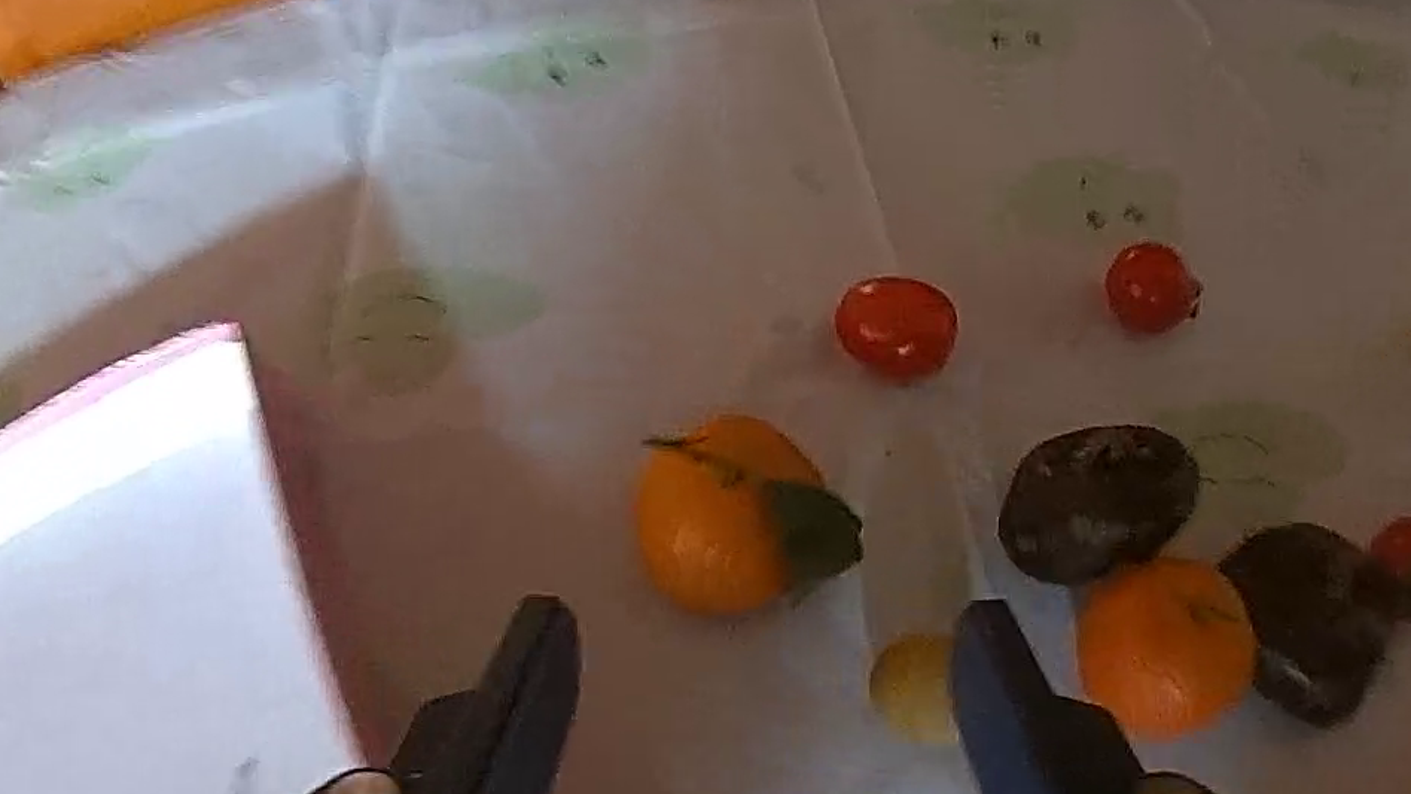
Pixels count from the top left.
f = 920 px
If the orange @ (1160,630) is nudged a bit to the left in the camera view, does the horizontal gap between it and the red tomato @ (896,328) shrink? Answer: Yes.
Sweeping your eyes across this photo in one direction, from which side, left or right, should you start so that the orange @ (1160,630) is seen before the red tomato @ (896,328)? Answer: Right.
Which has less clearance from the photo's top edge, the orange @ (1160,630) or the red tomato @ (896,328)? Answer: The red tomato.
